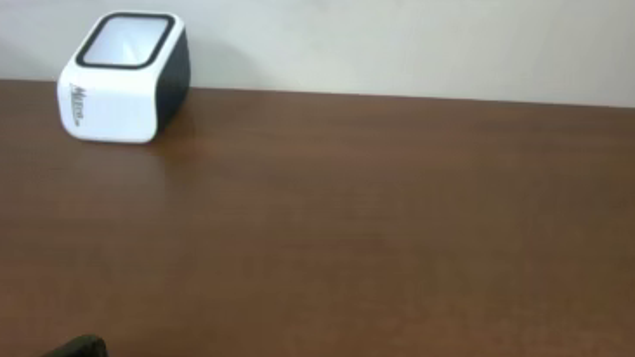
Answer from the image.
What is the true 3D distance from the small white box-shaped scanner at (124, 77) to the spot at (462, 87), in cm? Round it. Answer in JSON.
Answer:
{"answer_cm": 35}
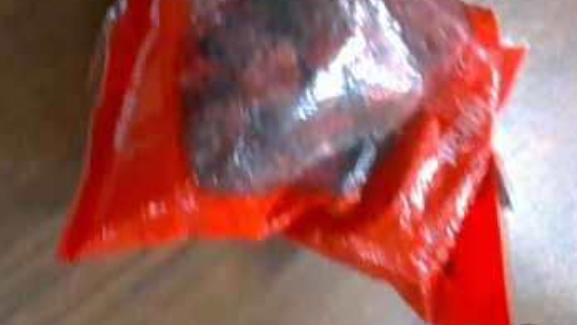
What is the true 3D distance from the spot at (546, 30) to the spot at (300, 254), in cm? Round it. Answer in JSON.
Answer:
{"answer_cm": 14}
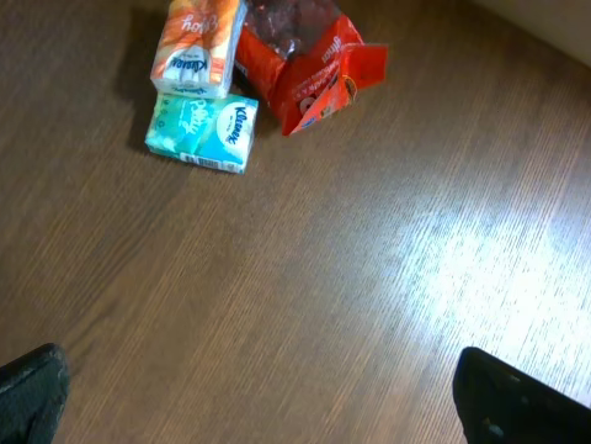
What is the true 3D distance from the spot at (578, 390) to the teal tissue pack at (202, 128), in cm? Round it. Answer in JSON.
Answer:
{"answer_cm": 37}
